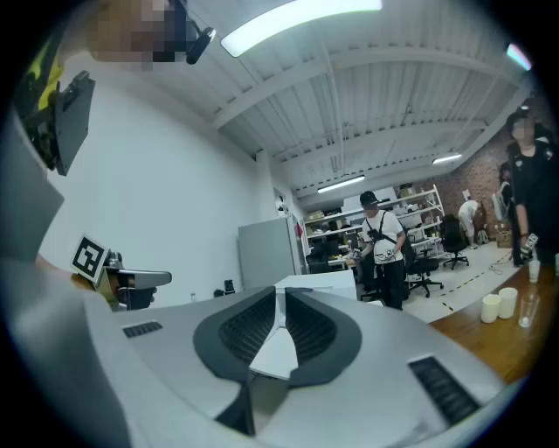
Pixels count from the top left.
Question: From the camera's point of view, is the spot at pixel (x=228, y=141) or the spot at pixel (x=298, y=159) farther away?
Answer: the spot at pixel (x=298, y=159)

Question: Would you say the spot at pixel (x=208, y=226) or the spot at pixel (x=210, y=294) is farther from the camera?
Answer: the spot at pixel (x=208, y=226)

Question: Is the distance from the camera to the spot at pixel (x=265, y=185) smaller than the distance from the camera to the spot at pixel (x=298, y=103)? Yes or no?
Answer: no

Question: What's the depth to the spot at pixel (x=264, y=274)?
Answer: 1.12 metres

